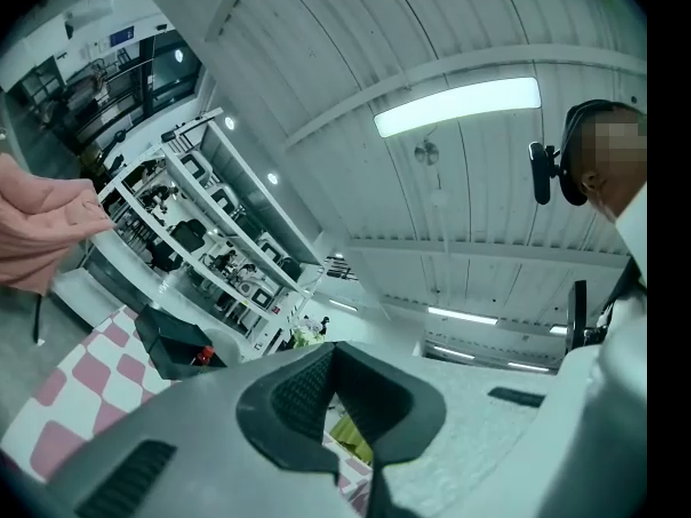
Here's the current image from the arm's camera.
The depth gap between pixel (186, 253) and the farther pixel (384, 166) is 0.63 meters.
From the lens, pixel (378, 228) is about 2.59 meters away.
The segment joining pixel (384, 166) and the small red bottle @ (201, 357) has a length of 2.17 meters.
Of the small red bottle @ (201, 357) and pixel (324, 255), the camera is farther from pixel (324, 255).
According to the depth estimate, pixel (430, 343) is 4.93 meters from the camera.
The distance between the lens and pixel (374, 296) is 4.10 meters.
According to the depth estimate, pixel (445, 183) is 1.49 meters from the camera.
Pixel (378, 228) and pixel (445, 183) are 1.21 meters apart.
